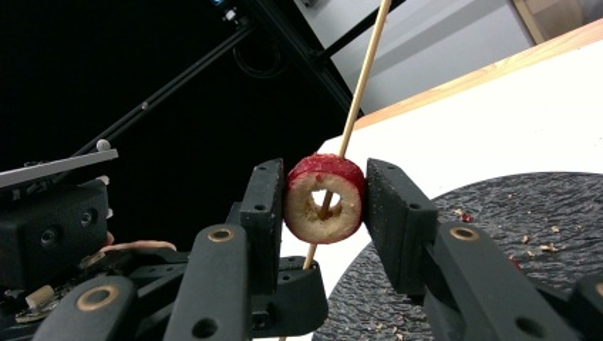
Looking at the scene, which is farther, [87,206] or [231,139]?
[231,139]

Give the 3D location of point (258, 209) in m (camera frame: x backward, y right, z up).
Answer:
(-0.075, -0.010, -0.010)

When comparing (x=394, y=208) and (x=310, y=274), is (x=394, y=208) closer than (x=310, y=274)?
Yes

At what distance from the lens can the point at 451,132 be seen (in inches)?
13.03

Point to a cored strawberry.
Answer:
(323, 203)

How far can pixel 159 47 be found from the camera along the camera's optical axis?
124.1cm

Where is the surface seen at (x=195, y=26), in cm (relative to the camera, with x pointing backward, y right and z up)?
(-133.5, -45.6, 62.5)

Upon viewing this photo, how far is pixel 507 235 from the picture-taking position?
0.179 m

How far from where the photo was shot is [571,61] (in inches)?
10.98

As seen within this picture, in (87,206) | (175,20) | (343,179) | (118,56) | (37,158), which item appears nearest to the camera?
(343,179)

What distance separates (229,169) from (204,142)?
158mm

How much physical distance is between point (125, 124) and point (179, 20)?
20.52 inches

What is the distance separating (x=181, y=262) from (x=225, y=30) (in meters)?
1.464

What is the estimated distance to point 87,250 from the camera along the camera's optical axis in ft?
0.488

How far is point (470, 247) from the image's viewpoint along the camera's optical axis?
0.204 ft

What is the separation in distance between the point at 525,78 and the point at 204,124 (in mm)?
1191

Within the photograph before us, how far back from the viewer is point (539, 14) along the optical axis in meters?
1.192

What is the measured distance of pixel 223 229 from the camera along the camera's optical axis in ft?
0.229
